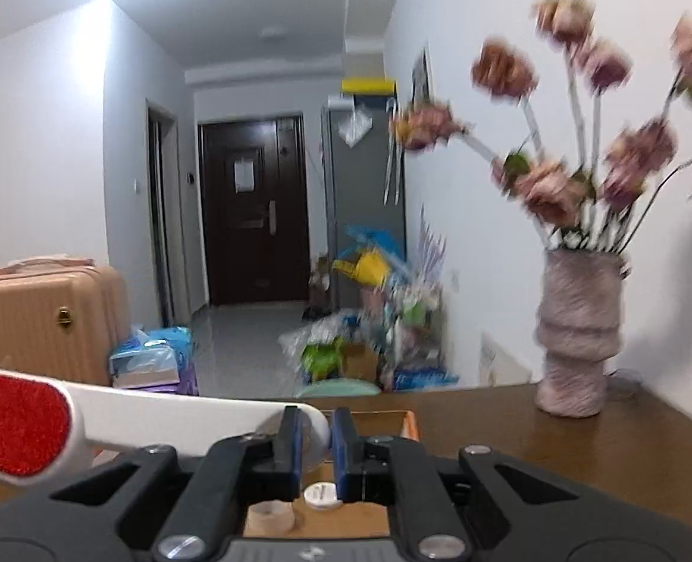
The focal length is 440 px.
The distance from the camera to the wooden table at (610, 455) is 0.46 m.
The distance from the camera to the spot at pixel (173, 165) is 3.95 m.
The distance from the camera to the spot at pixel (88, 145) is 2.45 m.
